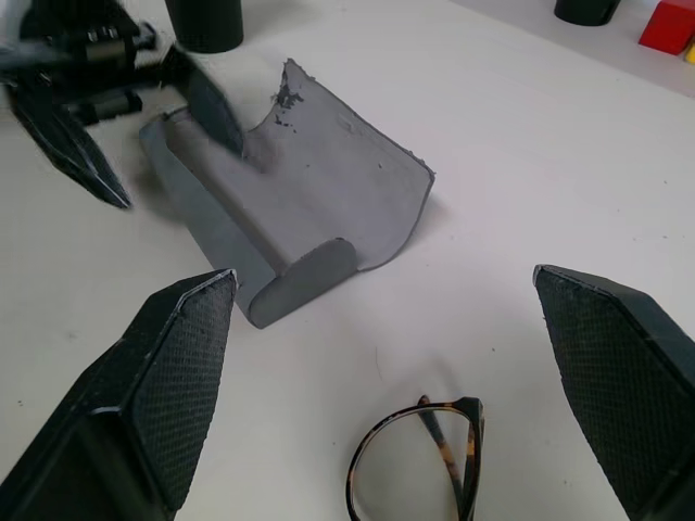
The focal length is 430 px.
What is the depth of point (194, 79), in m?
0.235
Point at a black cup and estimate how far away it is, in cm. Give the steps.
Location: (209, 26)
Opposite edges: (173, 26), (242, 26)
Apparent size = 242 − 173 = 69 px
True size ≈ 5.8 cm
Depth = focal length × true size / apparent size = 430 × 5.8 / 69 = 36.1 cm
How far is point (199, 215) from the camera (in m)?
0.197
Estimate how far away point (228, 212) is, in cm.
19.4
